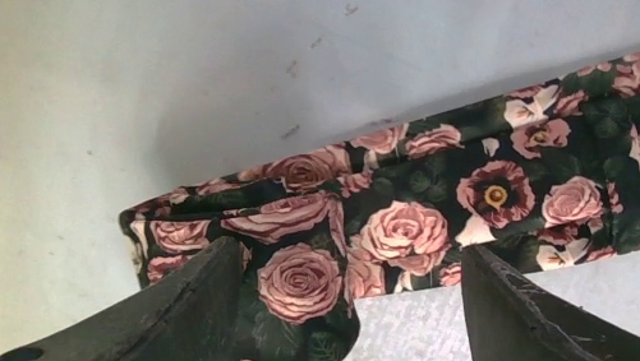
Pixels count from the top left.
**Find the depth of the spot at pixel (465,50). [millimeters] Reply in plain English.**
Measured from the camera, the spot at pixel (465,50) is 175mm away.

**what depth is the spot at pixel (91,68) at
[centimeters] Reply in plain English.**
The distance from the camera to the spot at pixel (91,68) is 19.3cm.

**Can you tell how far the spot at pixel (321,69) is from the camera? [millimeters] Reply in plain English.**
The spot at pixel (321,69) lies at roughly 183mm from the camera.

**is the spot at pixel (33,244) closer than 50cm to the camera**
yes

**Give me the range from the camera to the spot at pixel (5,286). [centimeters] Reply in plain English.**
The distance between the lens and the spot at pixel (5,286) is 22.3cm.

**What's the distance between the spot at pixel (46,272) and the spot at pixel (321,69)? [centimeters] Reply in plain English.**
Taking depth into account, the spot at pixel (46,272) and the spot at pixel (321,69) are 13.4cm apart.

